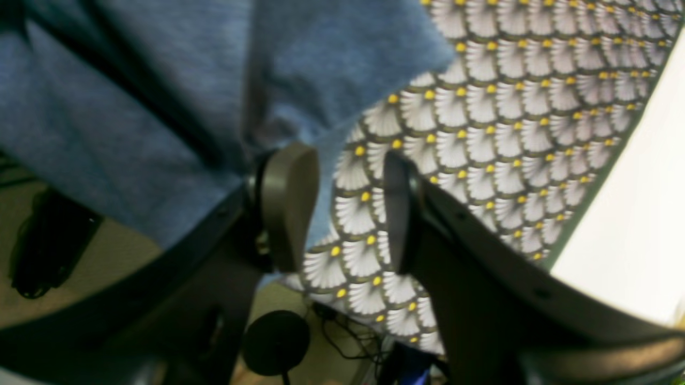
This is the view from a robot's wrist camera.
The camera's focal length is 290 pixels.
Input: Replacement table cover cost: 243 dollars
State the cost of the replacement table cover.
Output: The replacement table cover costs 243 dollars.
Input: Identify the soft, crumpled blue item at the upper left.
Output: It is a piece of blue cloth or a garment.
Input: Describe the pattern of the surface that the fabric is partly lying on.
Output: Grey fan shapes with yellow dots
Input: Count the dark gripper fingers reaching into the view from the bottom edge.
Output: Two fingers
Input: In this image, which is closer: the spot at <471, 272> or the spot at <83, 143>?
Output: The spot at <471, 272>
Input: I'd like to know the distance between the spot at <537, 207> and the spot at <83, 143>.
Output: Approximately 29.7 cm
